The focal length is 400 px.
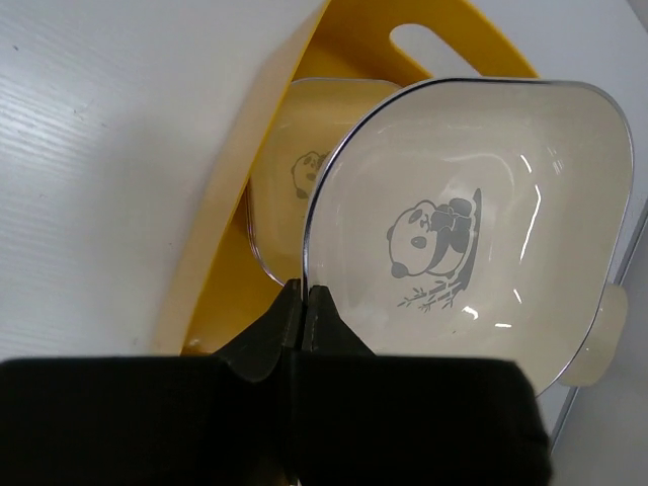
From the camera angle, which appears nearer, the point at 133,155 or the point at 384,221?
the point at 384,221

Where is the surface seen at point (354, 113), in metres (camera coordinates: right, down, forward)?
(0.022, -0.094, 0.280)

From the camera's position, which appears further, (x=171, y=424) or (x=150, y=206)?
(x=150, y=206)

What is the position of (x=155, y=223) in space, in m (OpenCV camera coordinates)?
(-0.112, -0.016, 0.264)

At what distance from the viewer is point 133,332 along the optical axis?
0.889 ft

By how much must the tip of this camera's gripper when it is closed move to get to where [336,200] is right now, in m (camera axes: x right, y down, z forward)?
(0.011, -0.035, 0.010)

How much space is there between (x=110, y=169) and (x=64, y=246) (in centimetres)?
5.5

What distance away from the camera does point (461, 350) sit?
0.20 m

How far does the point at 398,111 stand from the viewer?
0.506 ft

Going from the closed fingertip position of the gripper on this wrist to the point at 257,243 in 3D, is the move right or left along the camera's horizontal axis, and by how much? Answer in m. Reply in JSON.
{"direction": "left", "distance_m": 0.039}

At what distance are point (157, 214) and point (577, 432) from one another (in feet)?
2.37

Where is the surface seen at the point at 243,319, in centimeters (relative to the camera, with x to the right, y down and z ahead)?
(-6.2, 5.6, 30.7)

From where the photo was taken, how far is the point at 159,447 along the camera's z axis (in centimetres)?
3.0

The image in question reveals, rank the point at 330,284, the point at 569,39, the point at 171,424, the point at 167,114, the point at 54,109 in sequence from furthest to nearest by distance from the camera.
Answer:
1. the point at 569,39
2. the point at 167,114
3. the point at 54,109
4. the point at 330,284
5. the point at 171,424

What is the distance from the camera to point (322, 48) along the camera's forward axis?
279 mm

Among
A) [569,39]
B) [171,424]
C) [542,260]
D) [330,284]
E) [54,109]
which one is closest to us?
[171,424]

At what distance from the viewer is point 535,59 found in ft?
1.34

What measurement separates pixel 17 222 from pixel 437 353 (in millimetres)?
246

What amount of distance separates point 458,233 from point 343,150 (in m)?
0.07

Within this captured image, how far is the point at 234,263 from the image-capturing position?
0.29 m

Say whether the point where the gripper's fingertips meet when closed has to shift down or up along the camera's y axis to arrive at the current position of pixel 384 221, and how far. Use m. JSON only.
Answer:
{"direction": "up", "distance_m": 0.027}

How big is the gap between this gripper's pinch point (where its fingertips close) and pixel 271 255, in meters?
0.13

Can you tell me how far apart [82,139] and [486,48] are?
24.8 centimetres

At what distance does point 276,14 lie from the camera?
27.5 centimetres

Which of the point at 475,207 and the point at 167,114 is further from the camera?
the point at 167,114

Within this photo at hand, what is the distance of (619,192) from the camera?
180 mm

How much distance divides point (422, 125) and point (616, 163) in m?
0.09
